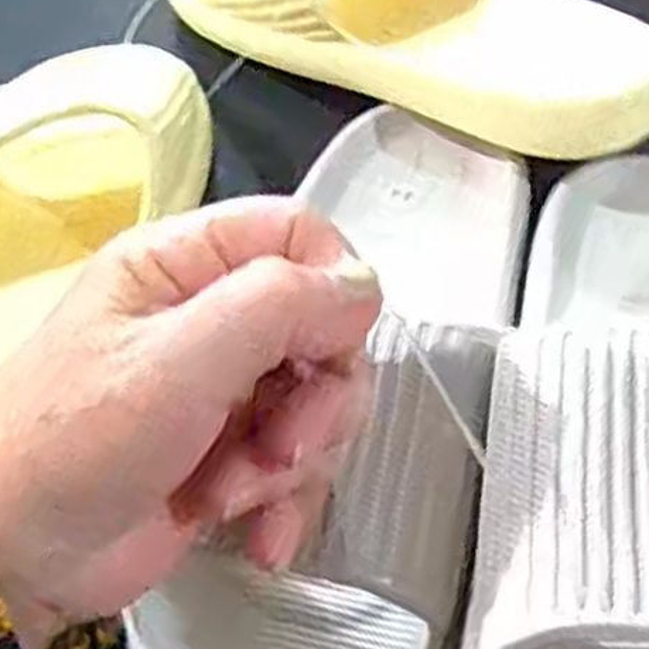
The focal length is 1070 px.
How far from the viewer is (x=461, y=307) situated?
1.144ft

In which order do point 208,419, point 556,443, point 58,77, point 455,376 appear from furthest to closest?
point 58,77, point 455,376, point 556,443, point 208,419

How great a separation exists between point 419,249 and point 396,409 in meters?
0.100

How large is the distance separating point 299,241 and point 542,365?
7.2 centimetres

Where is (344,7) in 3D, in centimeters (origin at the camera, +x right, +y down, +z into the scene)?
(0.9, -15.2, 50.6)

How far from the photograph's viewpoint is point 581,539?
9.79 inches

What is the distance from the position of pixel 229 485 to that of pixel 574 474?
0.082 meters

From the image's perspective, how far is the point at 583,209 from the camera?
381 mm

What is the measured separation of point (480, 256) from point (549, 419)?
11.7 centimetres

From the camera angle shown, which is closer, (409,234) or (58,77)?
(409,234)

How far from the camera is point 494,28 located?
16.80 inches

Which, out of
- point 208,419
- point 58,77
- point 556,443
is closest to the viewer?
point 208,419

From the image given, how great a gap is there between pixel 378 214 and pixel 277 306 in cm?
17.1

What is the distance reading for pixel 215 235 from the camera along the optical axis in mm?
247

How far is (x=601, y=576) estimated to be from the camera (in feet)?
0.799

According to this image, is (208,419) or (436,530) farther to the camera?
(436,530)

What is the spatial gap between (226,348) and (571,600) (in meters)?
0.097

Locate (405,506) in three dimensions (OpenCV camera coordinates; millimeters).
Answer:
(21, 47, 279)

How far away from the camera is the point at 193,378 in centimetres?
22.1

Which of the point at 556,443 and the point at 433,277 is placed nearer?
the point at 556,443

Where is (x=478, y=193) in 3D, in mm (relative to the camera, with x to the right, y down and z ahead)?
(58, -50, 401)

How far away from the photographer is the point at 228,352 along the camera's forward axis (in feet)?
0.731

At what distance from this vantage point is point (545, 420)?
0.871 ft
